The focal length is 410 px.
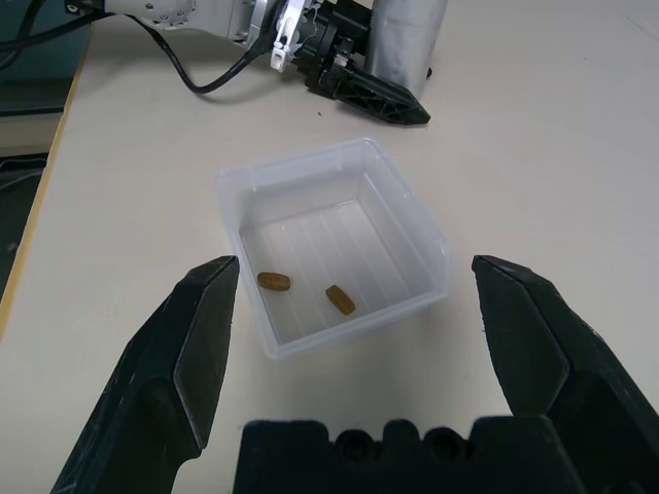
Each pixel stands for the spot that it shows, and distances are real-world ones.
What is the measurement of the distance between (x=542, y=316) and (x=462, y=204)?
226 millimetres

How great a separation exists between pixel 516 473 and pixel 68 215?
0.975ft

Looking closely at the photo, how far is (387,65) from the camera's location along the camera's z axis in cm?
32.9

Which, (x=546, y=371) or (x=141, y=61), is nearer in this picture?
(x=546, y=371)

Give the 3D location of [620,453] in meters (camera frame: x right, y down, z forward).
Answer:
(0.050, 0.035, 0.066)

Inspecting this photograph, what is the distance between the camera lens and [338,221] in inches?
11.08

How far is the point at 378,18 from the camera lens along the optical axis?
12.26 inches

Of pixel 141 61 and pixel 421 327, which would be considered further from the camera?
pixel 141 61

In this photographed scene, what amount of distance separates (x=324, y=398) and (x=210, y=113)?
0.264 meters

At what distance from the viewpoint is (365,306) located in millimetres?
240

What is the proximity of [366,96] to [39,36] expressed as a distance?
268 millimetres

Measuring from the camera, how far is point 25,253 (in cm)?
24.9

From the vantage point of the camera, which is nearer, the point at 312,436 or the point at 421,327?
the point at 312,436

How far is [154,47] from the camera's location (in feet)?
1.378

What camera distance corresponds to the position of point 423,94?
0.394 meters

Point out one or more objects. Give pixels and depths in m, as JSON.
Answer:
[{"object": "medicine", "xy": [274, 280], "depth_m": 0.240}]

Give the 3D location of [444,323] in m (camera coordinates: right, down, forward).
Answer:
(0.074, 0.046, 0.238)

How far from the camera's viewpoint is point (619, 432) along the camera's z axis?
6.7cm
